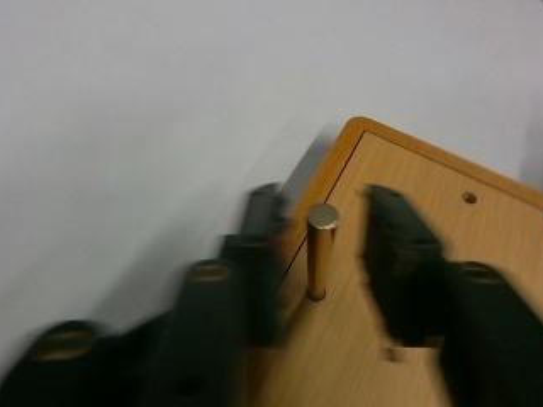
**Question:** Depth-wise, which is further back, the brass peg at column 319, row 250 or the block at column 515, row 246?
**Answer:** block

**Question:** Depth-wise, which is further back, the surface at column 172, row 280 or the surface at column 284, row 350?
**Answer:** surface at column 172, row 280

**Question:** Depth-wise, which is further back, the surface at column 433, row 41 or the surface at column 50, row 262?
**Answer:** surface at column 433, row 41

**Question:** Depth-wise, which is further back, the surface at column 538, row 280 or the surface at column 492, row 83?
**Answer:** surface at column 492, row 83

